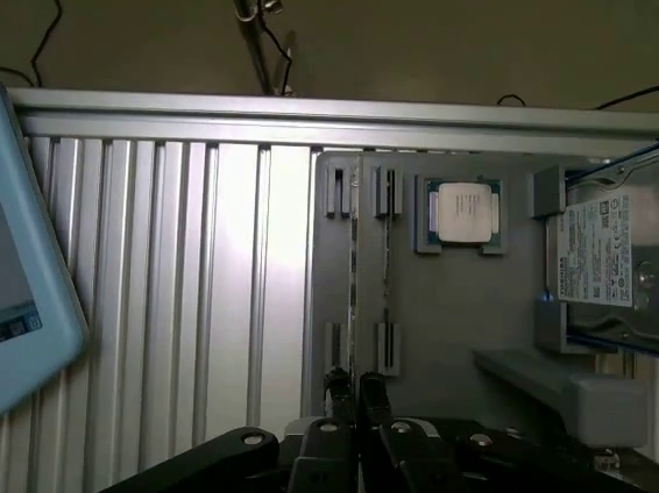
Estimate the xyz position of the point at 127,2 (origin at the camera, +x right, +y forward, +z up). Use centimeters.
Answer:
(-54.7, 122.3, 66.0)

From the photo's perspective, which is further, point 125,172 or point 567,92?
point 567,92

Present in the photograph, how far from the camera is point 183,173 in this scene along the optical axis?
0.341 meters

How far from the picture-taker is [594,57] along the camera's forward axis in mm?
1255

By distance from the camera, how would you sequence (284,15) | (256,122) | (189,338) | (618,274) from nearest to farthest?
(618,274) → (189,338) → (256,122) → (284,15)

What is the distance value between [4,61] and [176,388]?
1.303 meters

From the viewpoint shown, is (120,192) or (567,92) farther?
(567,92)

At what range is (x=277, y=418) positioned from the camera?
1.082 ft

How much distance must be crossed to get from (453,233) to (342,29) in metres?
1.082

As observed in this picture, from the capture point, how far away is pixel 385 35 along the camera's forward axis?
1240 millimetres

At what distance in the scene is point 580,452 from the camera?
0.864 ft

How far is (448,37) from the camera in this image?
124.7 centimetres

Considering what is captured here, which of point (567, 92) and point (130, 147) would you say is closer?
point (130, 147)

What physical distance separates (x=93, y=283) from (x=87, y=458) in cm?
12.8

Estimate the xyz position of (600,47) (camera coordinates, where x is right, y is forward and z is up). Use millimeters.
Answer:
(733, 1259, 541)

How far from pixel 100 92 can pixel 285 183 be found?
15.6 cm

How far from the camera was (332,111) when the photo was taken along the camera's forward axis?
1.136 ft

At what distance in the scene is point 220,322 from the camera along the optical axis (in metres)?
0.332

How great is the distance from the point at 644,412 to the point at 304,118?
10.76 inches

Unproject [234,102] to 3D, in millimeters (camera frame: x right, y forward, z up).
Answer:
(-71, 343, 108)

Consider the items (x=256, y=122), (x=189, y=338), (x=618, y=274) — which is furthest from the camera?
(x=256, y=122)

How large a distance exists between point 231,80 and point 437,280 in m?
1.057

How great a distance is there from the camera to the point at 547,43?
4.120 ft
